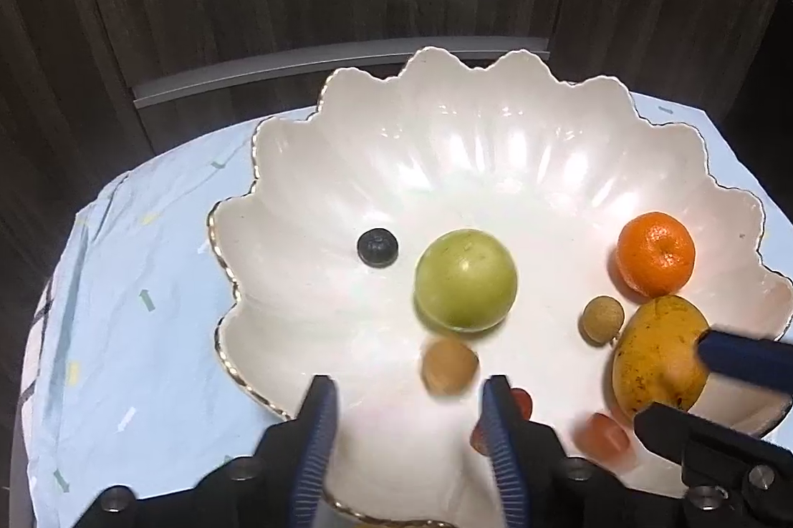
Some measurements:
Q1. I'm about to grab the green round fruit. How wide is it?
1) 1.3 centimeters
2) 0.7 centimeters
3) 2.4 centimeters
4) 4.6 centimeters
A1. 4) 4.6 centimeters

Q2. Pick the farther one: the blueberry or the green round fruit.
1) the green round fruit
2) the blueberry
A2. 2) the blueberry

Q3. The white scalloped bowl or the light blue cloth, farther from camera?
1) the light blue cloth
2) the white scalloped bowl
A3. 2) the white scalloped bowl

